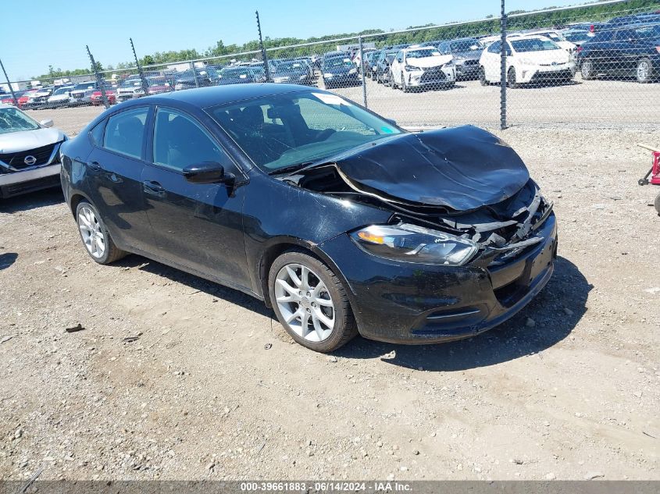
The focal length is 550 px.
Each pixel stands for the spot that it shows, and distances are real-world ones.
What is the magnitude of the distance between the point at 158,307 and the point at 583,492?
3.49 meters

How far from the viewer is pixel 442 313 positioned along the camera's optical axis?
10.4 feet

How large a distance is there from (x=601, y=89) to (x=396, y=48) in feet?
21.3

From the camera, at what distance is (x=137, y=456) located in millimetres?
2928

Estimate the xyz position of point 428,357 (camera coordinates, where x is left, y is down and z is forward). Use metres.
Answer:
(-0.63, 0.70, 3.51)

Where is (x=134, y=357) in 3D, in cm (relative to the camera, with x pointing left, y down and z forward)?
(139, 79, 392)

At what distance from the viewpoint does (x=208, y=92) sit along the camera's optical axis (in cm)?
466

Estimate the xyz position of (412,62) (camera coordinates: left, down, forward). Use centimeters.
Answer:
(-256, -575, 1716)

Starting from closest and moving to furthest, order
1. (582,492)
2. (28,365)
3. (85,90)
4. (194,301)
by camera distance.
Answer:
1. (582,492)
2. (28,365)
3. (194,301)
4. (85,90)

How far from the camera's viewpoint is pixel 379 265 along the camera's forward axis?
315 cm

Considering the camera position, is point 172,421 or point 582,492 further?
point 172,421

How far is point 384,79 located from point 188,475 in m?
18.4

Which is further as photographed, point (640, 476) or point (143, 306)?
point (143, 306)

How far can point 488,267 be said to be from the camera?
3131mm

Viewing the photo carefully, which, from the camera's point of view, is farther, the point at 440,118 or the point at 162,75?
the point at 162,75

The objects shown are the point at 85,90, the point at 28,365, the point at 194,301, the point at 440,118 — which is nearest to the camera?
the point at 28,365

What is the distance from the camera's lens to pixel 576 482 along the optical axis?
7.98 ft

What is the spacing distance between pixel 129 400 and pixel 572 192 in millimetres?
5277

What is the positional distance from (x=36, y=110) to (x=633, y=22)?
34648 millimetres

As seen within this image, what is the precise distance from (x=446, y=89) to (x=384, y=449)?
51.7 ft

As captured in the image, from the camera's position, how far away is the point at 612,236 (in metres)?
5.03

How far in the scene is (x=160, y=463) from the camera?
285 centimetres

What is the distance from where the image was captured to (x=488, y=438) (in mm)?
2762
